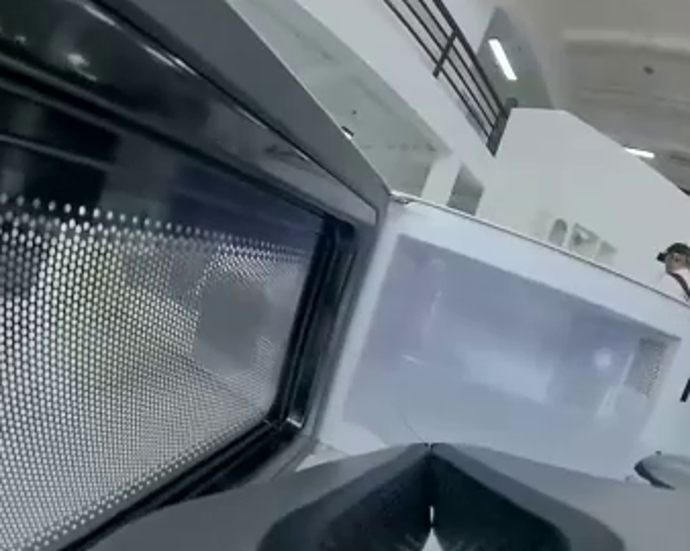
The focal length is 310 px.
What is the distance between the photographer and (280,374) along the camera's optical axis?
0.215 m

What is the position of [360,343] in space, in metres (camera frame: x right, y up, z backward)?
(0.012, -0.057, -0.258)

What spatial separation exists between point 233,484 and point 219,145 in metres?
0.169

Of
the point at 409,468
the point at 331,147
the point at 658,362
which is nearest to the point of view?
the point at 409,468

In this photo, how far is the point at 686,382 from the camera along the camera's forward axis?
0.527 ft

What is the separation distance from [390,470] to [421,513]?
0.087ft

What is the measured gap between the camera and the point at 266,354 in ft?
0.637

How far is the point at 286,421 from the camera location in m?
0.217

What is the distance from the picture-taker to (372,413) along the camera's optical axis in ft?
0.895

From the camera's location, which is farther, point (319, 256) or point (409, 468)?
point (319, 256)

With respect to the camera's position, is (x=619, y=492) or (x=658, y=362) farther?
(x=658, y=362)

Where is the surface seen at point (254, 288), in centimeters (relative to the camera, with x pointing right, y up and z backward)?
(-4.7, -0.7, -16.5)

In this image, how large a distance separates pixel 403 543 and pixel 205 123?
139mm

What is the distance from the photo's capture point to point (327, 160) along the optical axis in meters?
0.136

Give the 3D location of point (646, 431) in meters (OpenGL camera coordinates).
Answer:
(0.268, -0.145, -0.174)

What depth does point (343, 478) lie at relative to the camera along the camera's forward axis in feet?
0.256

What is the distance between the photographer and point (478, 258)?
8.87 inches

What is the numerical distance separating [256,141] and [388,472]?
0.112 metres

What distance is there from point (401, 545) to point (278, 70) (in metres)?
0.155

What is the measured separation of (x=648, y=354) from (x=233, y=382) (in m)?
0.358

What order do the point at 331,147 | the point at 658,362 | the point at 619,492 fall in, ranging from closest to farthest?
the point at 619,492 → the point at 331,147 → the point at 658,362

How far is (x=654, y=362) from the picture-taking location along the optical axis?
0.627 feet

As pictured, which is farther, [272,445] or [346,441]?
[346,441]
